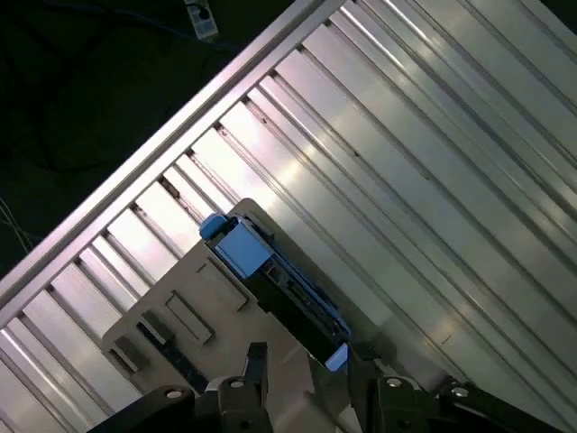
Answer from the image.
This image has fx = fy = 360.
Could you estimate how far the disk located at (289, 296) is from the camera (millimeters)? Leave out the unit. 207
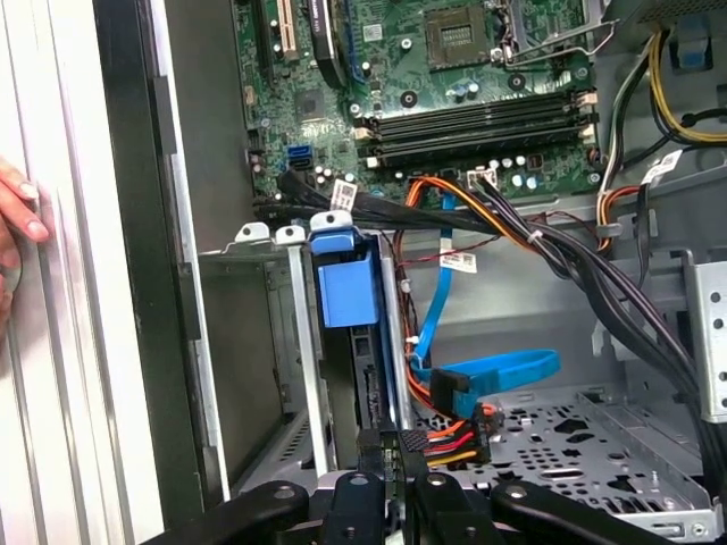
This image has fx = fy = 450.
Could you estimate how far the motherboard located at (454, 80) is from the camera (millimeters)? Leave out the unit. 317
